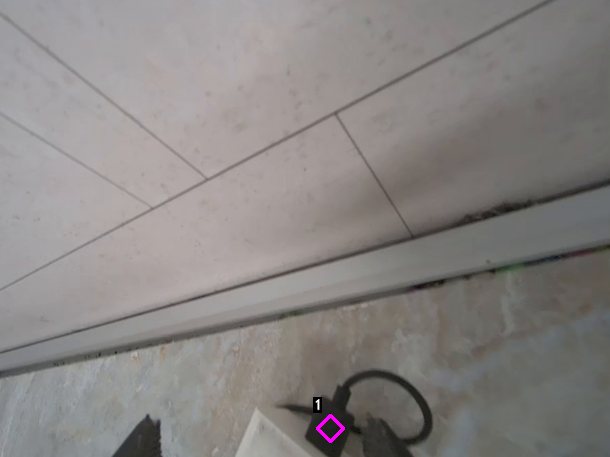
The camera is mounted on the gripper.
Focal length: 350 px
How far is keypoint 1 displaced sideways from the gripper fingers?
right: 2.9 cm
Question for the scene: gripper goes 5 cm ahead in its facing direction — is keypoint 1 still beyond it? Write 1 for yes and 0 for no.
0
